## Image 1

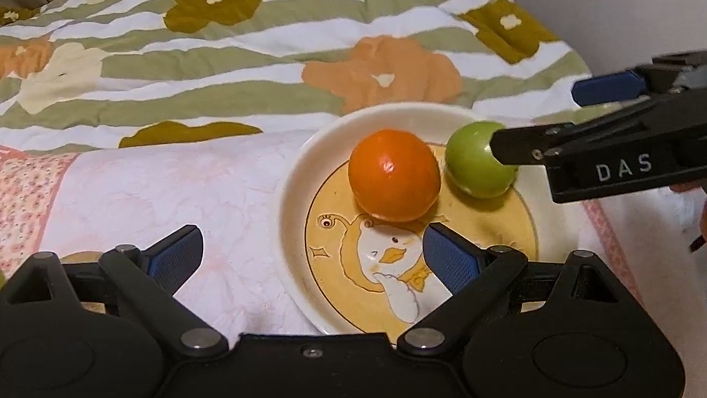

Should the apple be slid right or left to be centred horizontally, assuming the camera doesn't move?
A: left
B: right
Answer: A
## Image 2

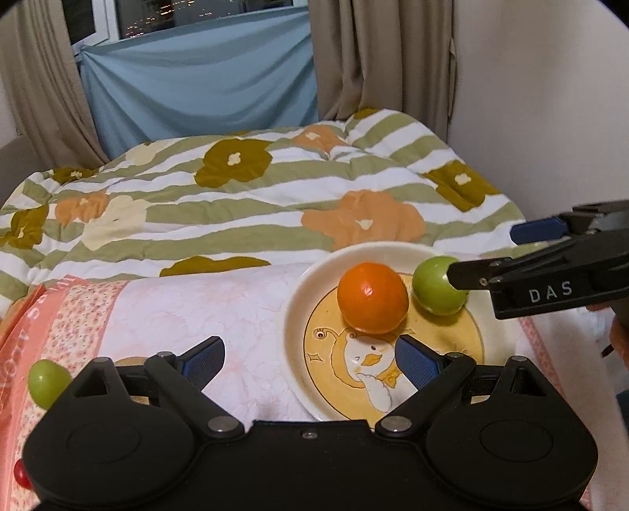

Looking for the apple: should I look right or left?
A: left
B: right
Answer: B
